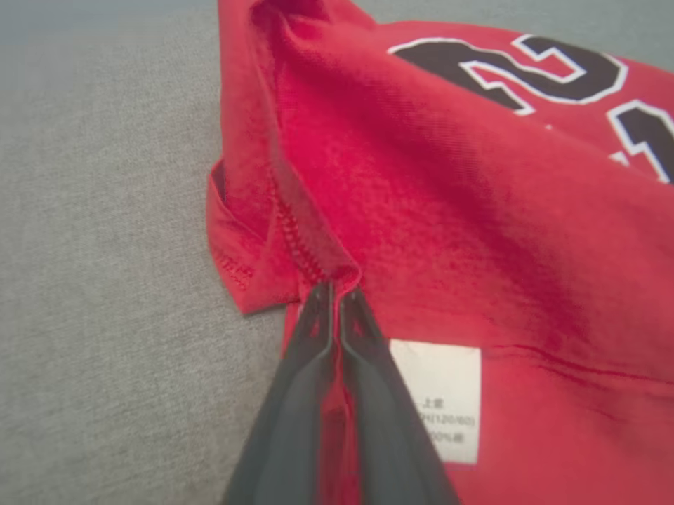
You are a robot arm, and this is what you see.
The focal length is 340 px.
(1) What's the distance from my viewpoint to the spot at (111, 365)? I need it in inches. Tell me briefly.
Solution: The distance between the lens and the spot at (111, 365) is 4.3 inches.
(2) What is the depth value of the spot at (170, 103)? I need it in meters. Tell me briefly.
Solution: The range from the camera to the spot at (170, 103) is 0.180 meters.
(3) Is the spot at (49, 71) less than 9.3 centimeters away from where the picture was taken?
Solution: no
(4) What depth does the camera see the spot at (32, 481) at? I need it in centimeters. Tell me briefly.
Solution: The spot at (32, 481) lies at roughly 9.2 centimeters from the camera.
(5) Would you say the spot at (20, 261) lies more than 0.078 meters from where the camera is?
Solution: yes
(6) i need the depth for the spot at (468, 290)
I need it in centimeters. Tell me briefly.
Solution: The estimated depth of the spot at (468, 290) from the camera is 10.6 centimeters.
